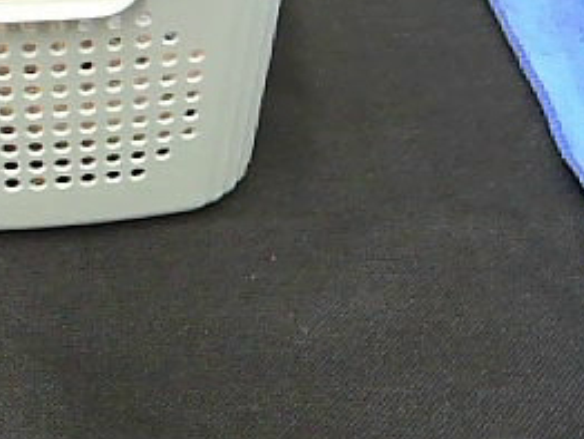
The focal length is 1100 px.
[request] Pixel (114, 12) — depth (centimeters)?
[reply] 37.0 cm
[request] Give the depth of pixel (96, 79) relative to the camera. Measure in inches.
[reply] 15.8 in
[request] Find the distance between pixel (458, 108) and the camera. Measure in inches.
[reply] 21.7 in
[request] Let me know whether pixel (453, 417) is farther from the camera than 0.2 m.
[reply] yes
